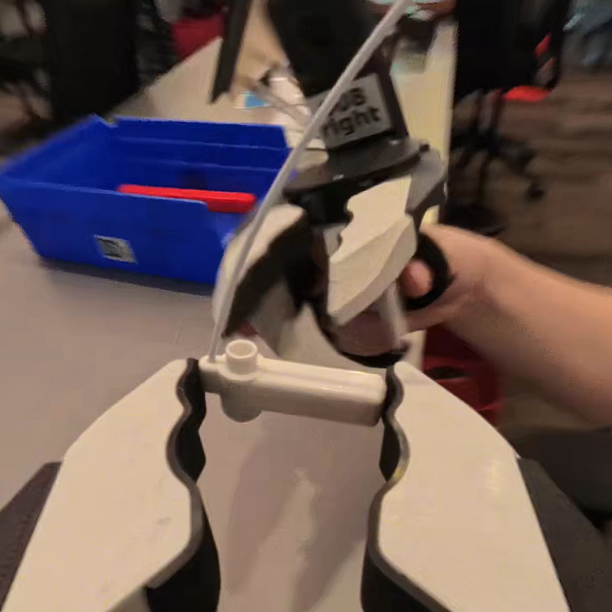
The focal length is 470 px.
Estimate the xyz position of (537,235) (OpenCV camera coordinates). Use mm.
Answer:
(918, -246, 1991)

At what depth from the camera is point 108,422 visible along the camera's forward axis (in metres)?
0.096

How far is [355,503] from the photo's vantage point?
0.315 metres

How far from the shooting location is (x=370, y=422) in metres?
0.121

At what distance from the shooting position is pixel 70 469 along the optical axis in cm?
8.2

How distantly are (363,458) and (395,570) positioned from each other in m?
0.295

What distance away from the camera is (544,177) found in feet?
7.807

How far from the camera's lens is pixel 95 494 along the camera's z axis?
0.076m

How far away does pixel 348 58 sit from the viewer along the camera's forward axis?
0.821 ft

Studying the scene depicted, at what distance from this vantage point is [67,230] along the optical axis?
22.07 inches

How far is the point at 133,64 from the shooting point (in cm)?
144.7

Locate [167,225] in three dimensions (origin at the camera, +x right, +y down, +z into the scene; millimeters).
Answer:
(-141, -73, 501)

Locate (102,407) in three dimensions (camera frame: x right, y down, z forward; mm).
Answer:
(-177, 92, 397)
